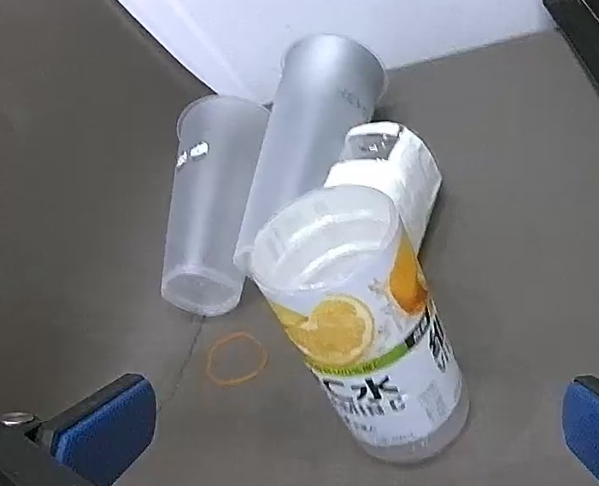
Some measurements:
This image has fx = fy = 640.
the spot at pixel column 412, row 149 distance from lens (cm): 38.2
estimated depth of the spot at pixel column 490, row 313 (cm): 33.8
camera depth of the spot at pixel column 440, row 439 (cm): 27.2
the spot at pixel column 96, row 165 distance from the spot at pixel column 412, row 149 (cm): 23.6
distance from camera to the spot at pixel column 96, row 165 (cm): 46.1
the spot at pixel column 129, row 26 z distance from camera (cm): 52.9
straight-line distance the spot at pixel column 348, row 171 to the spot at pixel column 402, row 149 (cm): 3.5
the spot at pixel column 402, row 149 distance from viewpoint (cm): 37.9
